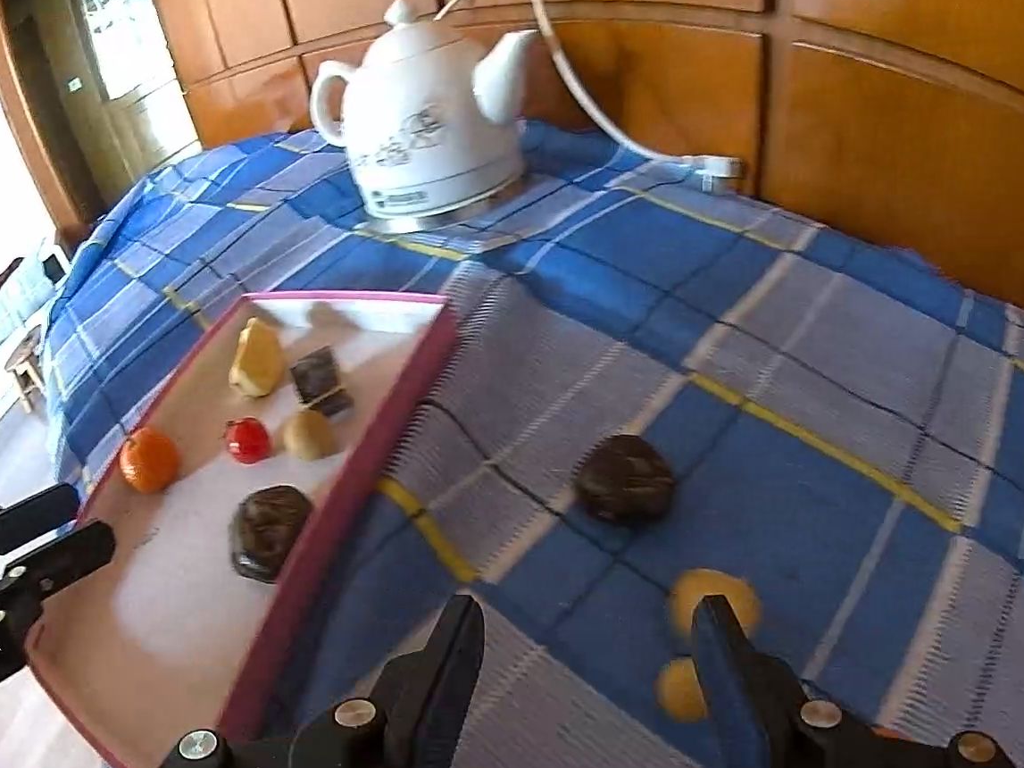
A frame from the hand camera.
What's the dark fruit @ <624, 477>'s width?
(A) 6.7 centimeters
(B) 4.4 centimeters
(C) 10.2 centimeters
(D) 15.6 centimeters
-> (B) 4.4 centimeters
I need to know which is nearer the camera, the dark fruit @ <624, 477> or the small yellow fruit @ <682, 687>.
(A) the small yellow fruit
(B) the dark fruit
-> (A) the small yellow fruit
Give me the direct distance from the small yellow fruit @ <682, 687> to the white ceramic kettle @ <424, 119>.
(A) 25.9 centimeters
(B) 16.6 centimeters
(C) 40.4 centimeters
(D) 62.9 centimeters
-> (C) 40.4 centimeters
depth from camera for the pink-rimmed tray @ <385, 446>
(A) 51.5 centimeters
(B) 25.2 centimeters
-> (B) 25.2 centimeters
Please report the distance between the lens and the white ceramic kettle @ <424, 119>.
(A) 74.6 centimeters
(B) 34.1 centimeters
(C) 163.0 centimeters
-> (B) 34.1 centimeters
